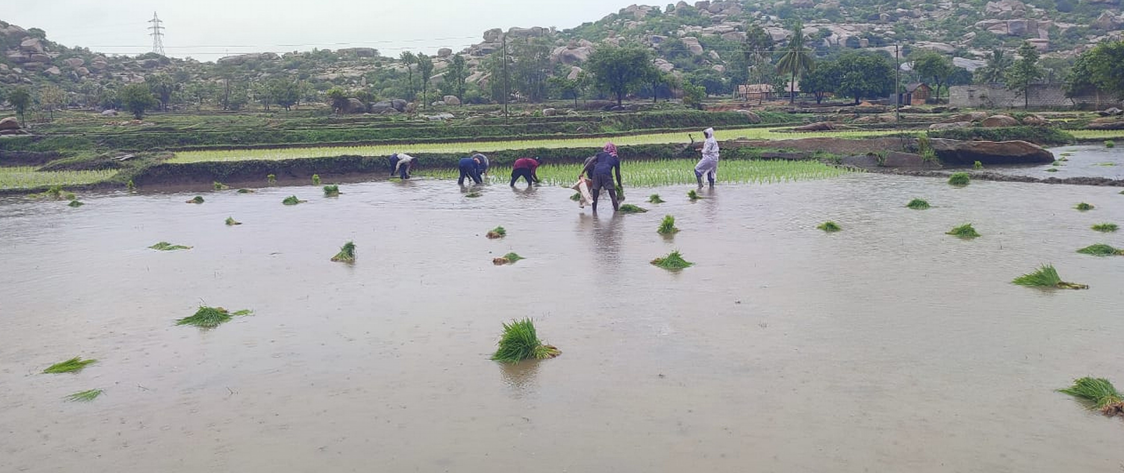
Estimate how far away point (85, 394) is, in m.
7.066
